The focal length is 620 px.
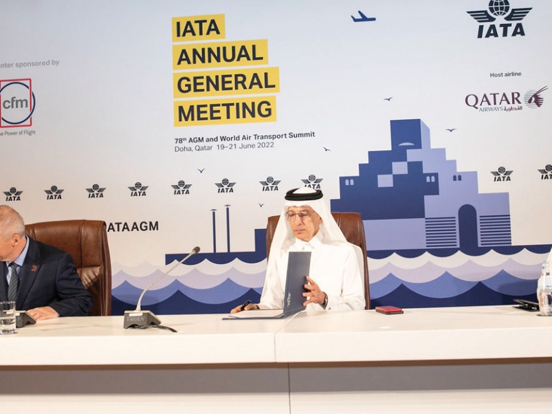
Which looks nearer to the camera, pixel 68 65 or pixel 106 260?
pixel 106 260

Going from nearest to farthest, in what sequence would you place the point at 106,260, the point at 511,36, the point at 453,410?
the point at 453,410 < the point at 106,260 < the point at 511,36

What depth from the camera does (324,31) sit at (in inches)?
170

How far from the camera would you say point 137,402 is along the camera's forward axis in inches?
72.7

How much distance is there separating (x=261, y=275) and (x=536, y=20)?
2543mm

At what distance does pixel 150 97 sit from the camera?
14.5 feet

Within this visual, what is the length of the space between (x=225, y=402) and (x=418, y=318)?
68 centimetres

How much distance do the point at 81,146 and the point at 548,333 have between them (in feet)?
11.9

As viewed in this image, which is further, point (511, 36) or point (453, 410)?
point (511, 36)

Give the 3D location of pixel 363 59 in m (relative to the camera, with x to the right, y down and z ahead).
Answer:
(0.60, -1.01, 4.27)

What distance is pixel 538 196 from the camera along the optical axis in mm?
4089

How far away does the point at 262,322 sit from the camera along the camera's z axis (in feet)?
6.91

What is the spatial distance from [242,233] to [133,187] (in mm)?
833

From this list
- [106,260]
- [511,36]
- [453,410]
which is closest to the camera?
[453,410]

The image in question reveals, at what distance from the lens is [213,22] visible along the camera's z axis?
4.42m

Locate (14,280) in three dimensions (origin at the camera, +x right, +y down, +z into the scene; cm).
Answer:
(-132, 37, 322)

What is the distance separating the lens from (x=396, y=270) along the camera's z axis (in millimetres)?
4184

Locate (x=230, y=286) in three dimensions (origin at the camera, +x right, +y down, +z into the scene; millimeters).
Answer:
(-310, 545, 4306)

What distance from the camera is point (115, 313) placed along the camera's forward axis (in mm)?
4371

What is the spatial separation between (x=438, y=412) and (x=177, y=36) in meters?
3.44

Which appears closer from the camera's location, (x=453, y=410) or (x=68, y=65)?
(x=453, y=410)

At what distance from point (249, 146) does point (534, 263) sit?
2070mm

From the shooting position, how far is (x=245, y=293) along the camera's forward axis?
4.30 metres
